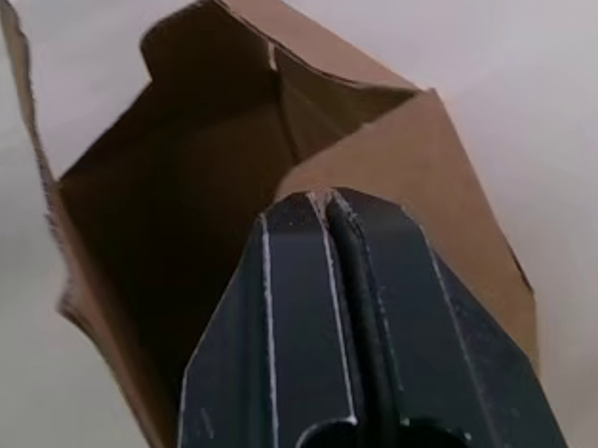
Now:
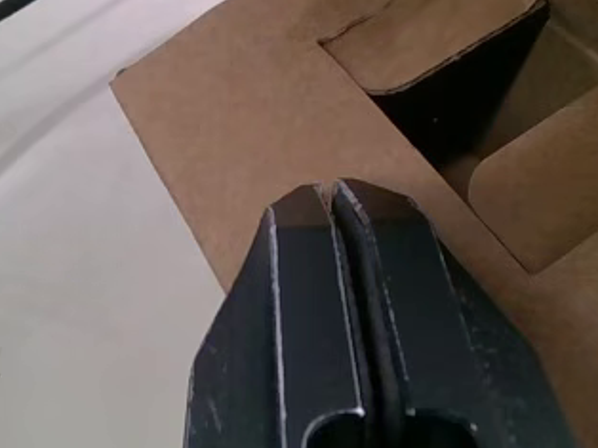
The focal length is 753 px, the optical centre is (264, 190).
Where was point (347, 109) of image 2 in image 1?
hidden
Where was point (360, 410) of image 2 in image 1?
on the gripper
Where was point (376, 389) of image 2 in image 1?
on the gripper
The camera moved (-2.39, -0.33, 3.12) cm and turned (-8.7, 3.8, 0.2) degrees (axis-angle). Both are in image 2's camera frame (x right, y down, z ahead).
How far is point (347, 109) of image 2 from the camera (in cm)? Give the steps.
Same point in image 1: hidden, so can't triangulate
Estimated depth ~ 12.1 cm
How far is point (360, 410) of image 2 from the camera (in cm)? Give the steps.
Same point in image 1: it moves with the camera, so can't triangulate
Estimated depth ~ 6.0 cm
